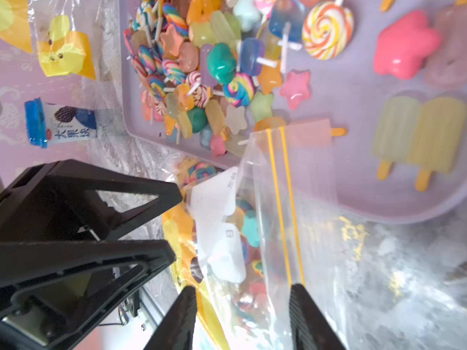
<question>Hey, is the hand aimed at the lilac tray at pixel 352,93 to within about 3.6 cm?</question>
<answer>No.</answer>
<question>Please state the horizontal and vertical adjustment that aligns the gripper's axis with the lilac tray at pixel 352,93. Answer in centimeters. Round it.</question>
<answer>6 cm right, 6 cm up.</answer>
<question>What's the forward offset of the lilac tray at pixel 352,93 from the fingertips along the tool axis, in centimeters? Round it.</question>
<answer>6 cm forward.</answer>
